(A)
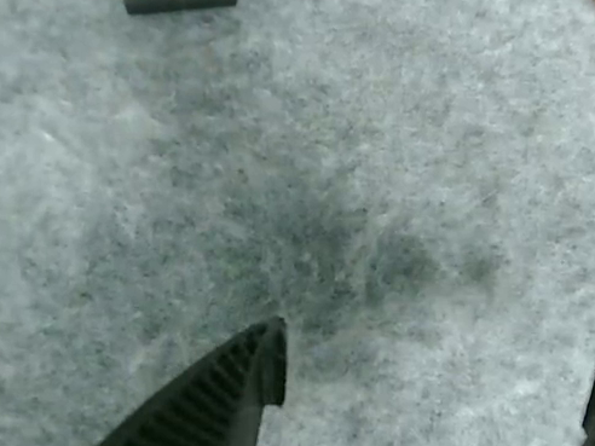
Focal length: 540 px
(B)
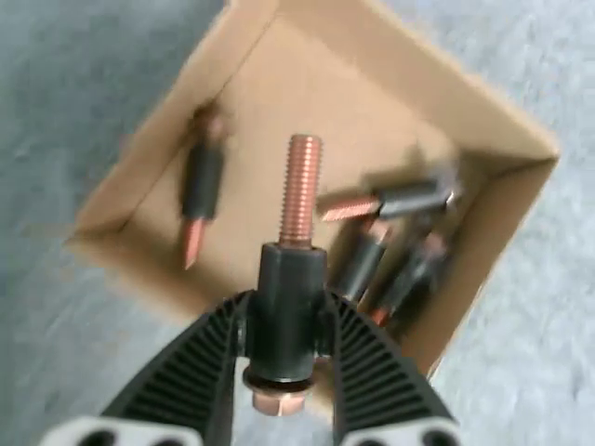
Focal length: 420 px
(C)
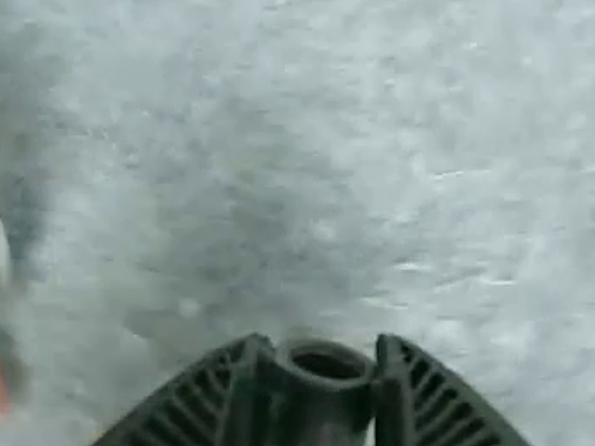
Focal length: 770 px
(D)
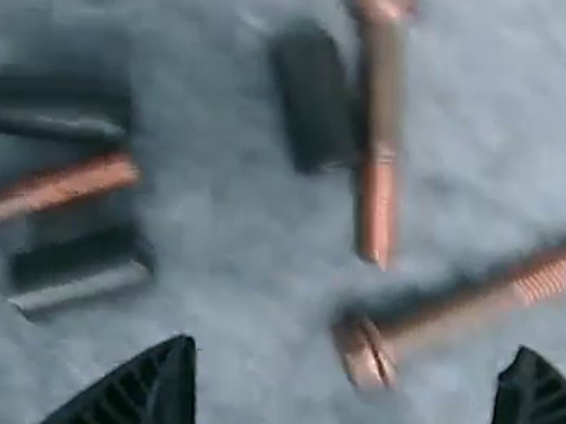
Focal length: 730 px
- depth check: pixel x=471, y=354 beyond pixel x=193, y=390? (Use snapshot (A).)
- Yes.
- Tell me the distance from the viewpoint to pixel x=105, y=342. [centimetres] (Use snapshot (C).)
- It's 26.3 centimeters away.
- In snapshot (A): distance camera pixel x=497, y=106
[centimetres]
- Roughly 17.7 centimeters from the viewpoint.
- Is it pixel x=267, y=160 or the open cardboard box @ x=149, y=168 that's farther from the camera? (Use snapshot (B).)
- I'd go with pixel x=267, y=160.
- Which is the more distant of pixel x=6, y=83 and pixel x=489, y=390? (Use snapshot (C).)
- Looks like pixel x=6, y=83.
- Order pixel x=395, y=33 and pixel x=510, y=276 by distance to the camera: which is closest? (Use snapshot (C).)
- I'd say pixel x=510, y=276.
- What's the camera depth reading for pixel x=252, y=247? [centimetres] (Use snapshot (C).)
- 27.5 centimeters.
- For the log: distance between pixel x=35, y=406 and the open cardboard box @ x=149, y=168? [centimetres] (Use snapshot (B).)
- I'd say 12.8 centimeters.
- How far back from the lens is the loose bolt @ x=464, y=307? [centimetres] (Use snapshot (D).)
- It's 19.0 centimeters away.
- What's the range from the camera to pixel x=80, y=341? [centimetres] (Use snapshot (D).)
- 19.1 centimeters from the camera.
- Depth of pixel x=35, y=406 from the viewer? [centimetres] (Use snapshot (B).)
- Looks like 20.1 centimeters.
